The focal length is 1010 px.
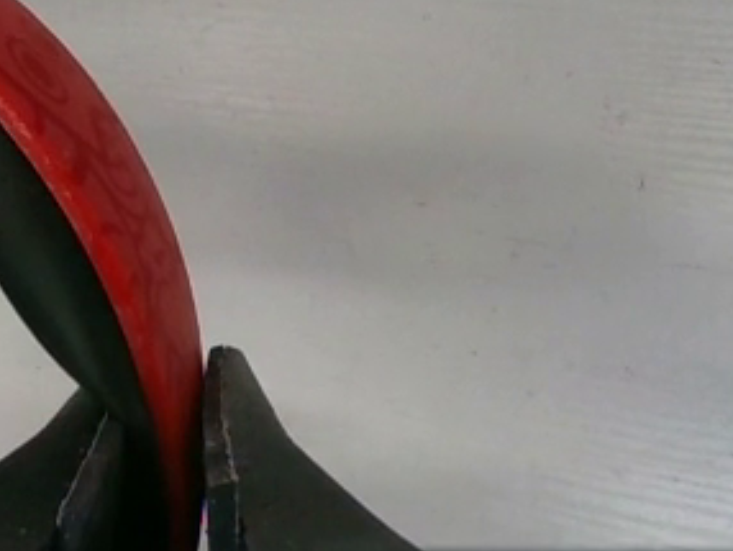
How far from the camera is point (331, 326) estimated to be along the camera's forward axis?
396 mm

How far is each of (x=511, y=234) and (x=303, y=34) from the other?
0.114m

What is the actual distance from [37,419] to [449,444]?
20.7 cm

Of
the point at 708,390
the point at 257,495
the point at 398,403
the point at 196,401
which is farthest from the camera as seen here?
the point at 398,403

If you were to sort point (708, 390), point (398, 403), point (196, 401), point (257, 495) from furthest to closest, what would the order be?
point (398, 403) > point (708, 390) > point (196, 401) > point (257, 495)

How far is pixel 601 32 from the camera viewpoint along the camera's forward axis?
34.7 centimetres

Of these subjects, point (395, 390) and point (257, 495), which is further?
point (395, 390)

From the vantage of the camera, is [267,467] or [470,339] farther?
[470,339]

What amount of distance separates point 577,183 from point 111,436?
27.0cm

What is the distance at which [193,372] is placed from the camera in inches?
4.77

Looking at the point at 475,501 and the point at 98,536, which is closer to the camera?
the point at 98,536

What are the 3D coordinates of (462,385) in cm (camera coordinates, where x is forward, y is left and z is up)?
(37.5, -3.4, -4.0)

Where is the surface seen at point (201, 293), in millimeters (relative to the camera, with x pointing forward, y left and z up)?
(421, 70, -8)

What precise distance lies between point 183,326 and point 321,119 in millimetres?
281

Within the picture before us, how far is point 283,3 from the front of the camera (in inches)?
15.64

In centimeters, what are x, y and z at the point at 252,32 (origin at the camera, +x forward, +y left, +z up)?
(40.4, 4.7, 9.9)

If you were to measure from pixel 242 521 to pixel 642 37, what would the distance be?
294 mm

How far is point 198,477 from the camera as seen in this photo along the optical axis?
0.121 m

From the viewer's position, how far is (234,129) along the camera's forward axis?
1.344ft

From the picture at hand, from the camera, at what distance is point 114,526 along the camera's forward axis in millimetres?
102

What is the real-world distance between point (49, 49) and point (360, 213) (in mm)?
277

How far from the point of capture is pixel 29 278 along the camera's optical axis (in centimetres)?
10.6

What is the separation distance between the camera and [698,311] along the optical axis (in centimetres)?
34.0
